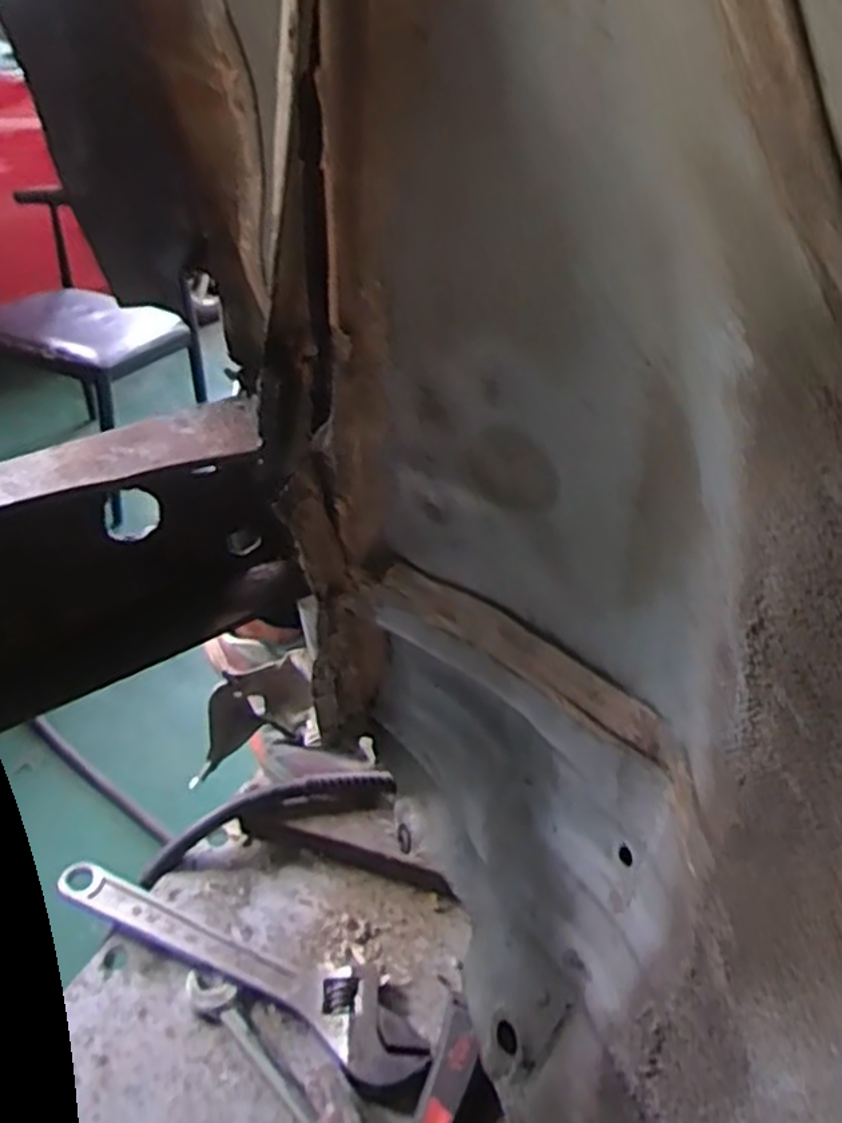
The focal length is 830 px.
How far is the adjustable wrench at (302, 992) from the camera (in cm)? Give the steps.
Opposite edges: (80, 861), (423, 1081)
Actual size across the view ≈ 36.8 cm
Size in pixels = √((423 − 80)² + (1081 − 861)²) = 407 px
Depth = focal length × actual size ÷ size in pixels = 830 × 36.8 ÷ 407 = 75.0 cm
